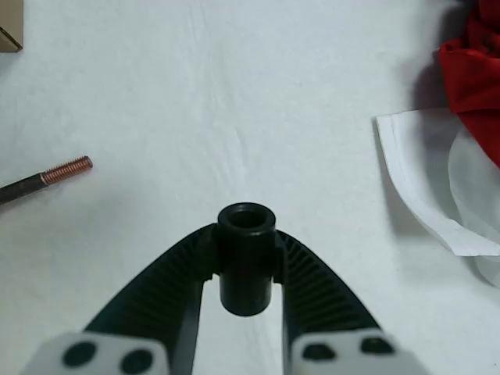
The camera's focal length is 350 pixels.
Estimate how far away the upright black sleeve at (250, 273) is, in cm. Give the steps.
Actual size ~ 4.4 cm
Edge pixels: (250, 202), (251, 315)
Size in the image = sqrt((251 - 250)**2 + (315 - 202)**2) = 113 px
Distance = focal length * actual size / size in the image = 350 * 4.4 / 113 = 13.6 cm
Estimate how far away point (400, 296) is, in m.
0.241
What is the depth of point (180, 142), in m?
0.238
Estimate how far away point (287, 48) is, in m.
0.252
